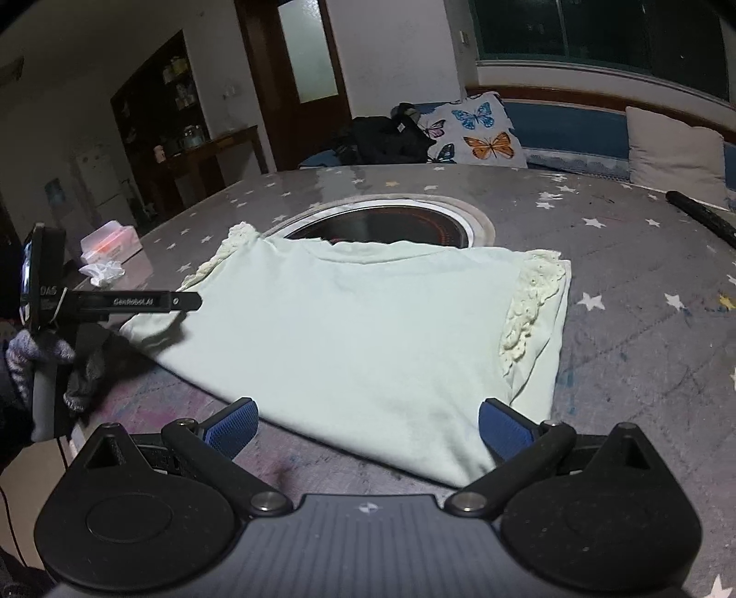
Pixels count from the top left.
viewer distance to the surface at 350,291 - 29 centimeters
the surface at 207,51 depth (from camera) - 214 centimeters
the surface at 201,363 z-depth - 24 centimeters
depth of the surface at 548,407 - 16 centimeters
